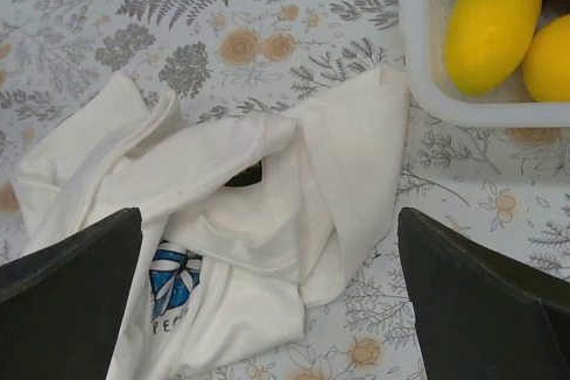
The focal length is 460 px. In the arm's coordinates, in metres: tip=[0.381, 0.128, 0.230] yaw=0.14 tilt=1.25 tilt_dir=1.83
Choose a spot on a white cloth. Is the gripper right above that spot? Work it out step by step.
White cloth: pixel (252, 254)
Going straight down, the gripper lands at: (364, 283)
Error right in the picture ≈ -0.075 m
Error up in the picture ≈ 0.020 m
Picture right, in the arm's axes = (cos(yaw), sin(yaw)) = (cos(0.14), sin(0.14)) = (0.990, 0.140)
Picture up, in the arm's axes = (-sin(yaw), cos(yaw)) = (-0.140, 0.990)
Move = error right × picture right + error up × picture up = -0.075 × (0.990, 0.140) + 0.020 × (-0.140, 0.990) = (-0.077, 0.009) m
Target = tip + move = (0.381, 0.128) + (-0.077, 0.009) = (0.304, 0.137) m
Distance to move = √((-0.077)² + 0.009²) = 0.078 m
Lined up (within 0.02 m)? 0.078 ≥ 0.02, so no
